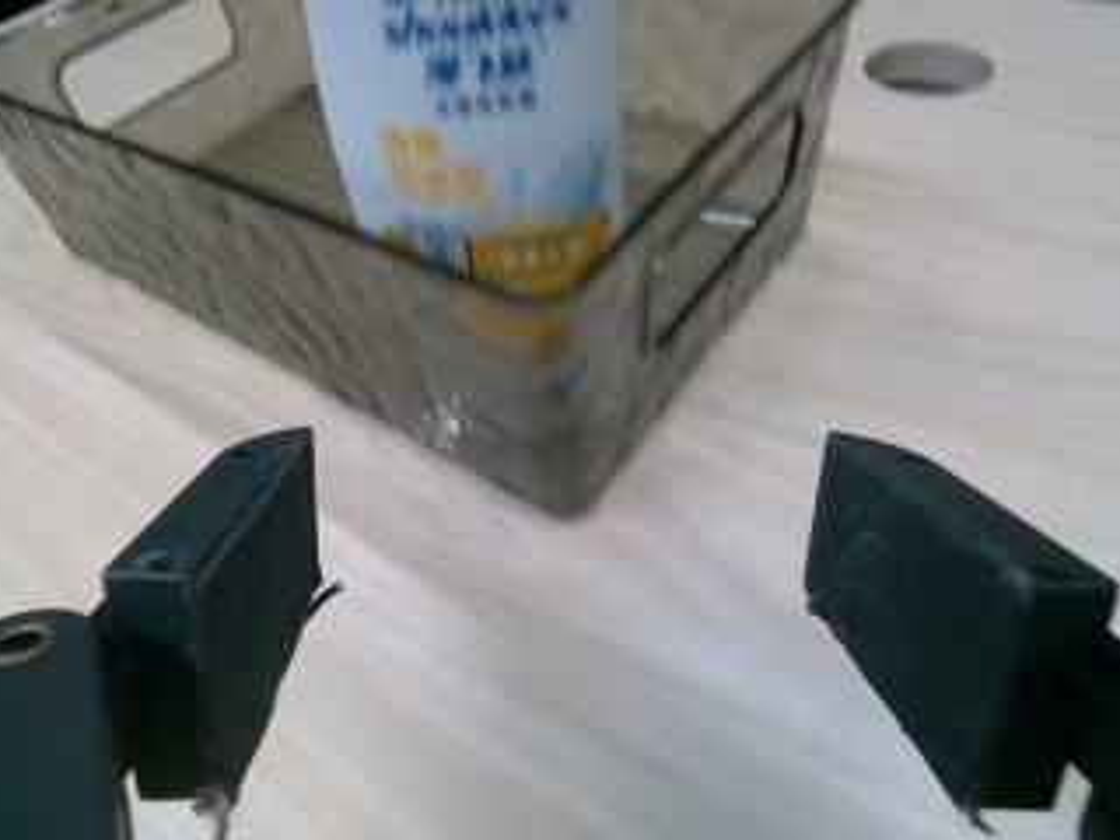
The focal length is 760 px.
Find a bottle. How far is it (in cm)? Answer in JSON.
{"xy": [474, 124], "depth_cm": 14.3}
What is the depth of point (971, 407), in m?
0.205
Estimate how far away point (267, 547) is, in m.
0.080
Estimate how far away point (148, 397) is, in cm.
25.3
